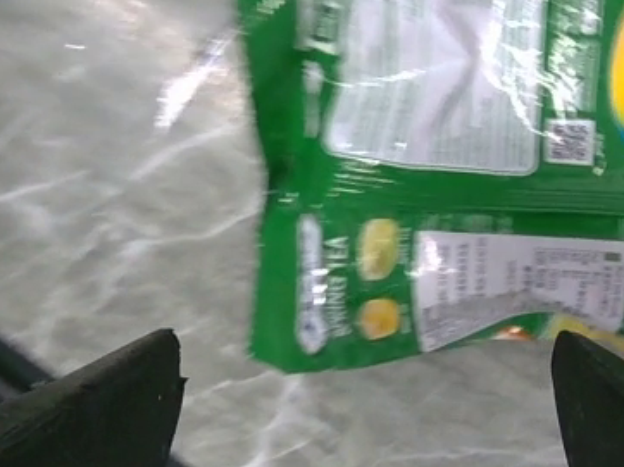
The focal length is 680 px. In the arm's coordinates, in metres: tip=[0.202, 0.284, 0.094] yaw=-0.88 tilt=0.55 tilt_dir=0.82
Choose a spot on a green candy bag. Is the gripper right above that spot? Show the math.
Green candy bag: at (531, 143)
Where the gripper would land: (385, 275)
Gap right in the image ≈ 0.039 m
Gap up in the image ≈ 0.038 m
Image right, in the arm's axes = (cos(yaw), sin(yaw)) = (cos(-0.88), sin(-0.88)) = (0.637, -0.771)
Image up, in the arm's axes = (-sin(yaw), cos(yaw)) = (0.771, 0.637)
Move = gap right × image right + gap up × image up = 0.039 × (0.637, -0.771) + 0.038 × (0.771, 0.637) = (0.054, -0.006) m
New position = tip + move = (0.202, 0.284) + (0.054, -0.006) = (0.256, 0.278) m
Length of the move = √(0.054² + (-0.006)²) = 0.054 m
Lined up (within 0.02 m)? 0.054 ≥ 0.02, so no
